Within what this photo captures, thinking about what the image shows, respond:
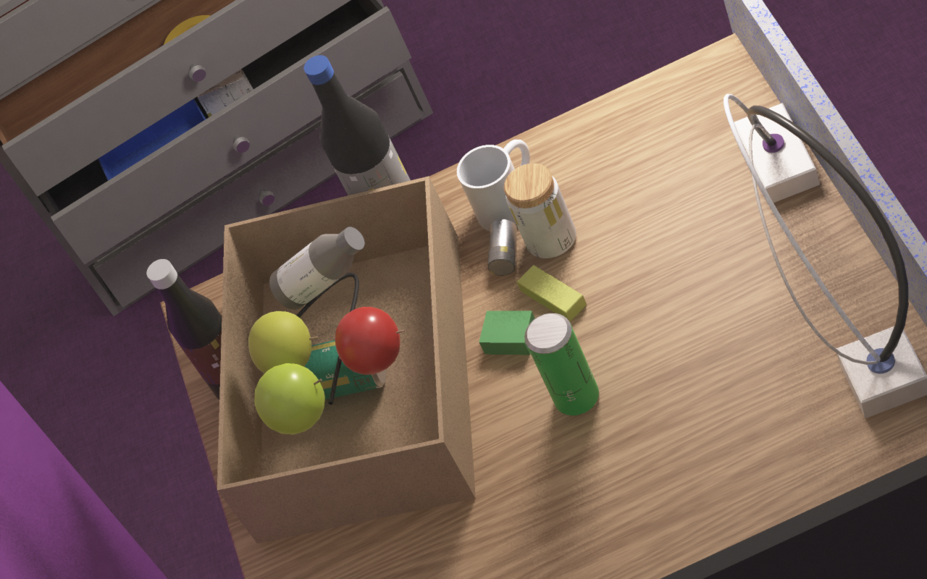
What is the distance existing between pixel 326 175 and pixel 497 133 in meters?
0.323

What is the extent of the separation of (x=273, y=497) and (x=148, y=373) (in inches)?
55.12

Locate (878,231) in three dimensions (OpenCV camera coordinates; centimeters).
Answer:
(45.8, -6.4, 222.0)

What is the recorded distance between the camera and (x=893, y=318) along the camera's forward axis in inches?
87.42

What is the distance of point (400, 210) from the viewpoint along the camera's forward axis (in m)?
2.423

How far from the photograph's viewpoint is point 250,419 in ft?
7.719

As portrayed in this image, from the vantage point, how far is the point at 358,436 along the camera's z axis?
2336 mm

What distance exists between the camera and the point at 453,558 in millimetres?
2203

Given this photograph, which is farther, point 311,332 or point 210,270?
point 210,270

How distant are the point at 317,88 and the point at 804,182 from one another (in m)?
0.577

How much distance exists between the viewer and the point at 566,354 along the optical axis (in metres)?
2.178

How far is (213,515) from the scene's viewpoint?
3.343 metres

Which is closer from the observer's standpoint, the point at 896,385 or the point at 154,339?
the point at 896,385

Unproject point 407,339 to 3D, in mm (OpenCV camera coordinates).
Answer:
(-67, 60, 2400)

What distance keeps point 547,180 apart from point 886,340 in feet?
1.427

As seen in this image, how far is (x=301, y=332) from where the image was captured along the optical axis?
2281 millimetres

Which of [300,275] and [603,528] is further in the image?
[300,275]
